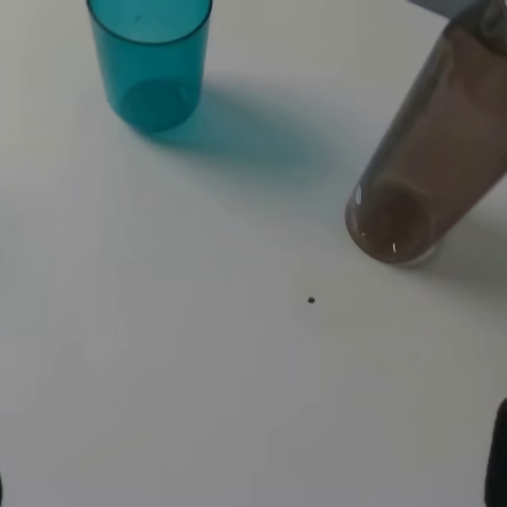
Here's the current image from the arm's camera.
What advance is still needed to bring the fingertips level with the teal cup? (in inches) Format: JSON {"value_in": 11.4}
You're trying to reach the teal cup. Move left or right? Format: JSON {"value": "left"}
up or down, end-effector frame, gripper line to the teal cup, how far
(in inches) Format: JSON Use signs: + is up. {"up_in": 1.4}
